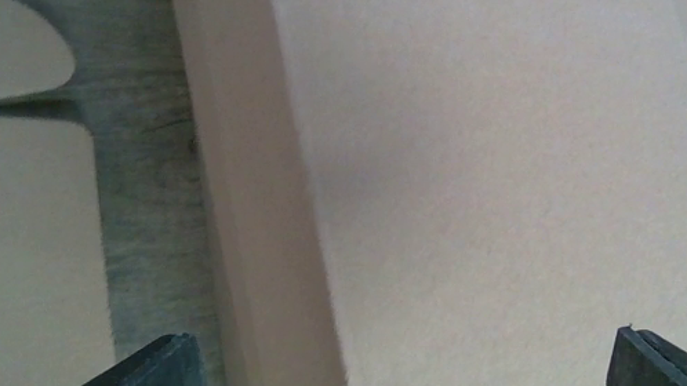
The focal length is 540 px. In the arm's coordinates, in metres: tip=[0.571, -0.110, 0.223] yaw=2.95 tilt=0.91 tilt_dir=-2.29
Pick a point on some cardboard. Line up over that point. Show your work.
Cardboard: pixel (455, 196)
Spot straight below the gripper: (347, 361)
Offset right in the image ~ 0.029 m
Offset up in the image ~ 0.039 m
Image right, in the arm's axes = (cos(yaw), sin(yaw)) = (cos(2.95), sin(2.95)) = (-0.982, 0.190)
Image up, in the arm's axes = (-sin(yaw), cos(yaw)) = (-0.190, -0.982)
Move = offset right * image right + offset up * image up = 0.029 * (-0.982, 0.190) + 0.039 * (-0.190, -0.982) = (-0.036, -0.033) m
Goal = tip + move = (0.571, -0.110) + (-0.036, -0.033) = (0.535, -0.143) m
Length of the move = sqrt((-0.036)**2 + (-0.033)**2) = 0.049 m
Lined up already (within 0.02 m)? 0.049 >= 0.02, so no
